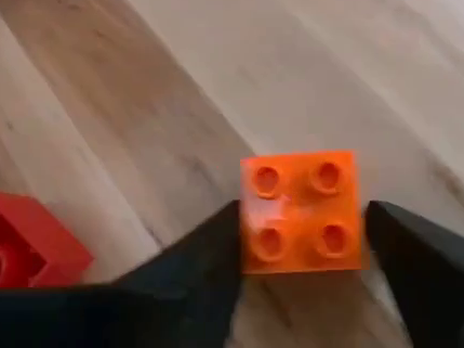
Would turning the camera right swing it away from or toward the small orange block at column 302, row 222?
Toward.

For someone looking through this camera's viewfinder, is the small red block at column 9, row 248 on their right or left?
Left.

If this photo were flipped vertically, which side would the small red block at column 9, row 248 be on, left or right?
Left.

